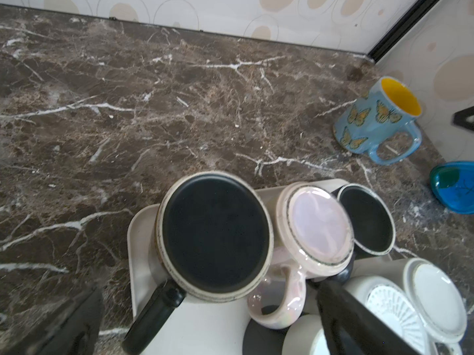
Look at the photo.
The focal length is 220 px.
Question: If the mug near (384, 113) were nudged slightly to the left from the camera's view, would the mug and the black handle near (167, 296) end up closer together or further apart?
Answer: closer together

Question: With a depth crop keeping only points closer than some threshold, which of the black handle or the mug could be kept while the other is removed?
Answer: the black handle

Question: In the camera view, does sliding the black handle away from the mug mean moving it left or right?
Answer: left

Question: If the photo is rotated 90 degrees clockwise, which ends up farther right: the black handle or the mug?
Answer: the mug

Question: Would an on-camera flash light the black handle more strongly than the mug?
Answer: yes

